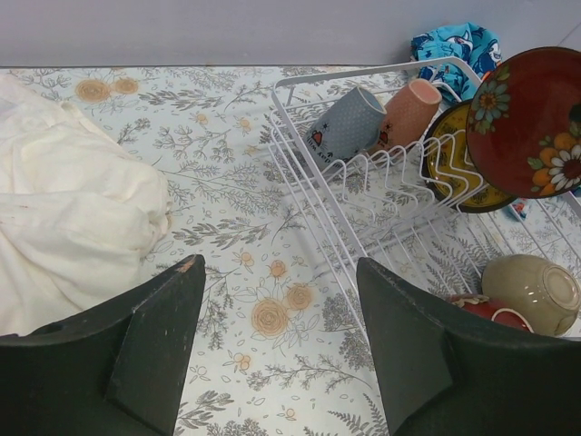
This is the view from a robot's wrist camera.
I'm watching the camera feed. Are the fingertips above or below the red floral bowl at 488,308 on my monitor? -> In the shot, the fingertips are above the red floral bowl at 488,308.
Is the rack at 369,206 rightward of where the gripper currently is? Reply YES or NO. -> YES
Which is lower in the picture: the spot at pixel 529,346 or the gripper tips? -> The spot at pixel 529,346 is lower in the picture.
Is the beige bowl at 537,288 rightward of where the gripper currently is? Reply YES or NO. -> YES
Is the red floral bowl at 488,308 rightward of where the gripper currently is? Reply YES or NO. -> YES
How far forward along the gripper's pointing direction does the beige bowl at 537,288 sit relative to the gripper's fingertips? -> 11.6 centimetres from the fingertips.
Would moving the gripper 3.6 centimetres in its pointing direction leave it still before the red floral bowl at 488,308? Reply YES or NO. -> YES
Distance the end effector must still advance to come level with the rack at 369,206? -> The rack at 369,206 is 24.2 centimetres ahead.
